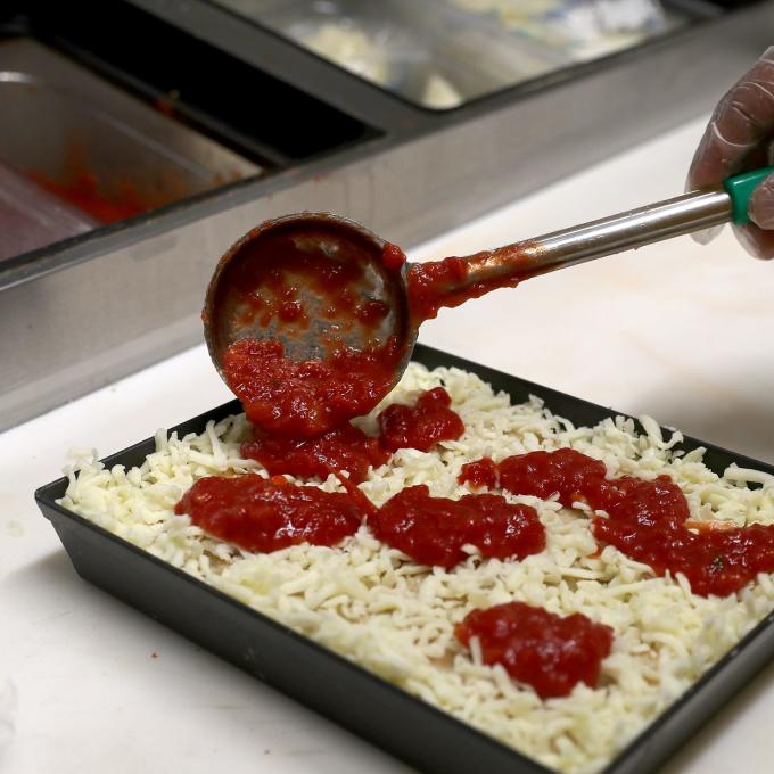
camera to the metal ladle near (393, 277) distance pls Close to 72.3 centimeters.
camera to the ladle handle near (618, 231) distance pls Close to 70.4 centimeters.
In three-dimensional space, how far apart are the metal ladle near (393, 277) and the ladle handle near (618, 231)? Around 9.6 centimeters.
